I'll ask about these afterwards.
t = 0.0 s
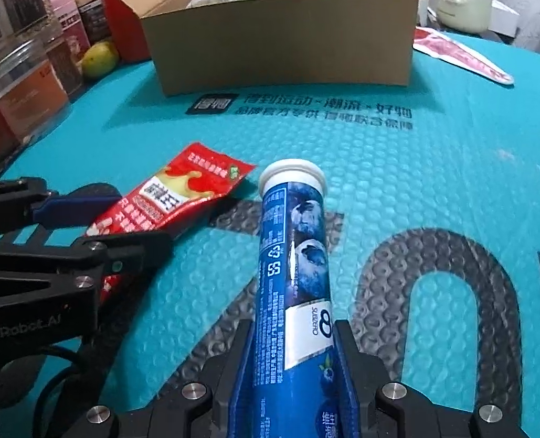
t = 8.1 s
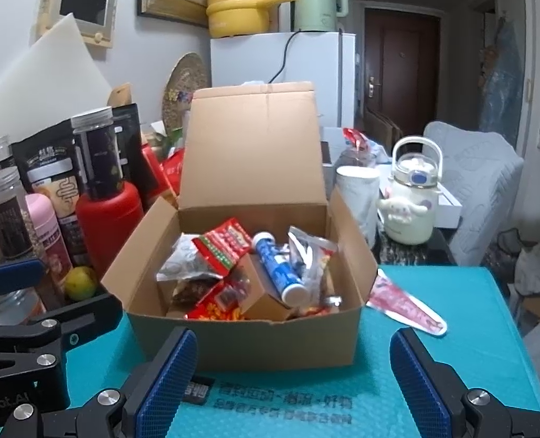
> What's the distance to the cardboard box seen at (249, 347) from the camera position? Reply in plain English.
The distance from the camera to the cardboard box seen at (249, 347) comes out to 29.1 cm.
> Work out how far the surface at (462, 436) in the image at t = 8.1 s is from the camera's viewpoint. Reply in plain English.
From the lens, the surface at (462, 436) in the image at t = 8.1 s is about 5.7 cm away.
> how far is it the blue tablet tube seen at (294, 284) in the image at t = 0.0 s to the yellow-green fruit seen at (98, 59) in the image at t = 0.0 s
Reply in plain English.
The distance separating the blue tablet tube seen at (294, 284) in the image at t = 0.0 s and the yellow-green fruit seen at (98, 59) in the image at t = 0.0 s is roughly 43.1 cm.
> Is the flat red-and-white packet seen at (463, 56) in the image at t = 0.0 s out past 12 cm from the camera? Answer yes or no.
Yes.
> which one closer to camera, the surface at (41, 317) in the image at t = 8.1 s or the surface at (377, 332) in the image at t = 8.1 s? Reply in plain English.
When the surface at (41, 317) in the image at t = 8.1 s and the surface at (377, 332) in the image at t = 8.1 s are compared by distance to the camera, the closer is the surface at (41, 317) in the image at t = 8.1 s.
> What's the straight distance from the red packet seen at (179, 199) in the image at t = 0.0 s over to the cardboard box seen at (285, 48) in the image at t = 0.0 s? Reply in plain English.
The vector from the red packet seen at (179, 199) in the image at t = 0.0 s to the cardboard box seen at (285, 48) in the image at t = 0.0 s has a length of 15.7 cm.
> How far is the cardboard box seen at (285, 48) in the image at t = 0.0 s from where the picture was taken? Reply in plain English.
The cardboard box seen at (285, 48) in the image at t = 0.0 s sits 23.6 cm from the camera.
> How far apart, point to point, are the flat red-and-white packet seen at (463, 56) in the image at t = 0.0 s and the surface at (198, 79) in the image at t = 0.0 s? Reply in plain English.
The segment joining the flat red-and-white packet seen at (463, 56) in the image at t = 0.0 s and the surface at (198, 79) in the image at t = 0.0 s has a length of 28.2 cm.
